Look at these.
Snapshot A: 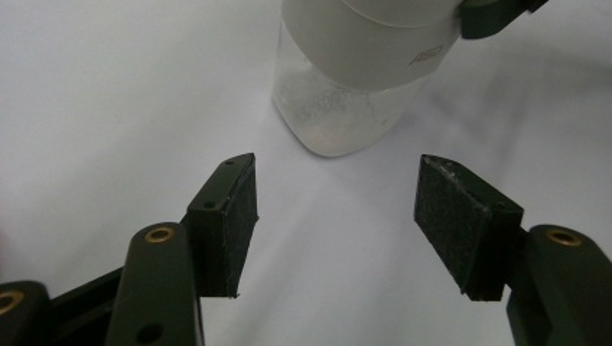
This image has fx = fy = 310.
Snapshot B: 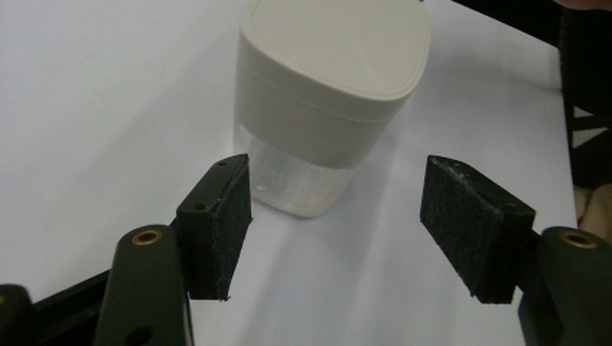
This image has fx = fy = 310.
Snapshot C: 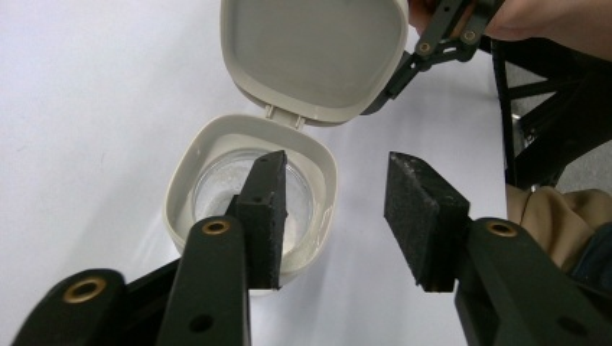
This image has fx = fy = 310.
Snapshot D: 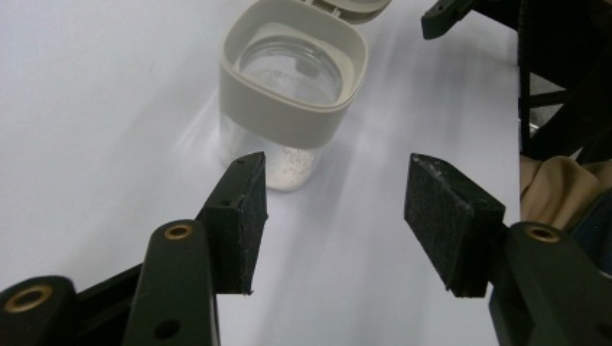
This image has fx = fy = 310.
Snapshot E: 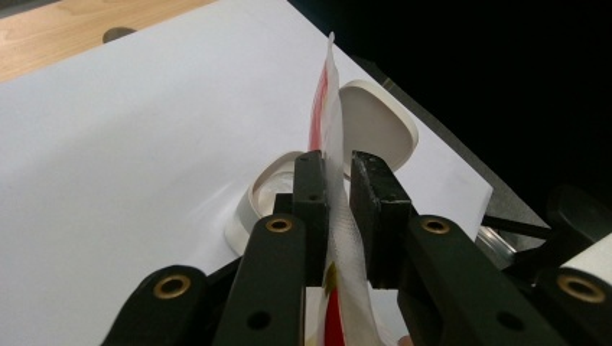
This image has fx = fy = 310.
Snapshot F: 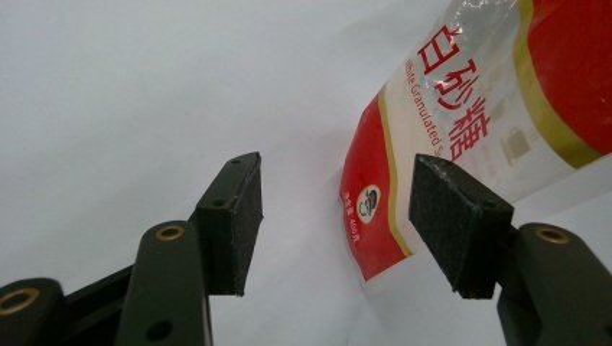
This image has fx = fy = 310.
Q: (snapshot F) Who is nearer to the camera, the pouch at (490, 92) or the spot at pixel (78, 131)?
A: the pouch at (490, 92)
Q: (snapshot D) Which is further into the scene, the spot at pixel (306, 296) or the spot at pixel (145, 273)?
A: the spot at pixel (306, 296)
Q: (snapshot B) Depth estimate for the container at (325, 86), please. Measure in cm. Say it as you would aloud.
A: eleven centimetres
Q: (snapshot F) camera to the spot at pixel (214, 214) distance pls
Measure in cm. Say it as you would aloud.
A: seven centimetres
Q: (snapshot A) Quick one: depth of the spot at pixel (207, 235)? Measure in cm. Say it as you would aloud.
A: seven centimetres
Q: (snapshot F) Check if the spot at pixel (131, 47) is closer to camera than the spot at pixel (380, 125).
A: no
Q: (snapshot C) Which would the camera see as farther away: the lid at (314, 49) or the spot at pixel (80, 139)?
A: the spot at pixel (80, 139)
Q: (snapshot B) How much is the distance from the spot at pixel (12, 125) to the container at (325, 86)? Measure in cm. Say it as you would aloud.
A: twenty-one centimetres
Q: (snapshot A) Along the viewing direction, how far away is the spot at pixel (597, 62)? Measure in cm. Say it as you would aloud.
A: twenty-eight centimetres
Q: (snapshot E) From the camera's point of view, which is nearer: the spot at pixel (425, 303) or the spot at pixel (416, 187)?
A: the spot at pixel (425, 303)
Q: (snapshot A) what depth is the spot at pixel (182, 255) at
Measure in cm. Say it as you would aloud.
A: six centimetres
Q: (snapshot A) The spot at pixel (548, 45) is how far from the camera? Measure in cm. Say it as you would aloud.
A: twenty-eight centimetres
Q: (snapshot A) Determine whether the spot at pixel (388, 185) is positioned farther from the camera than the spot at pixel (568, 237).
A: yes
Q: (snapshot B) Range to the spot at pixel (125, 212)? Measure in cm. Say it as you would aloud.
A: eighteen centimetres
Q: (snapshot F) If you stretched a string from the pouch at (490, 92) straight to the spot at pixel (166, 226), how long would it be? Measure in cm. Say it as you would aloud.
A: twelve centimetres
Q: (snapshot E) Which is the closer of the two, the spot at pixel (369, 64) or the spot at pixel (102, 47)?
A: the spot at pixel (102, 47)
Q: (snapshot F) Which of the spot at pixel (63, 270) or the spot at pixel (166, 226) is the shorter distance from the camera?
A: the spot at pixel (166, 226)
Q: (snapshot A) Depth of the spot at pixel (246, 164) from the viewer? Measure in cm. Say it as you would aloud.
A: ten centimetres
